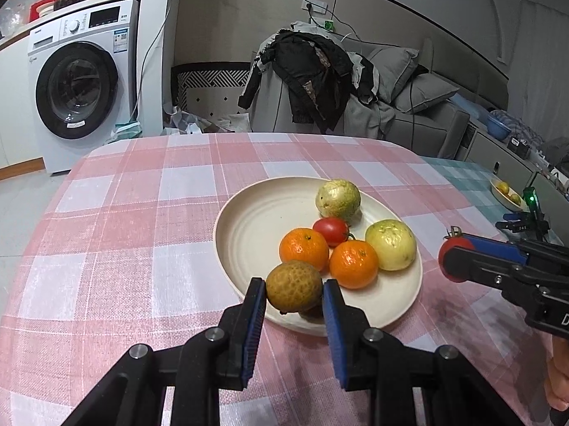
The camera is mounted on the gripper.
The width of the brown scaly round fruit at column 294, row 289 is 2.6 cm.
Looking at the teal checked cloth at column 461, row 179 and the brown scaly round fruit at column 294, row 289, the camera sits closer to the brown scaly round fruit.
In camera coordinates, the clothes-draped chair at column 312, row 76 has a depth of 91.4 cm.
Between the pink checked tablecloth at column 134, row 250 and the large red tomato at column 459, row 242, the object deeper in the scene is the pink checked tablecloth.
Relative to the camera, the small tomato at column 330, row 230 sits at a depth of 23.5 cm.
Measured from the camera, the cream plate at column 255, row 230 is 24.6 cm away.
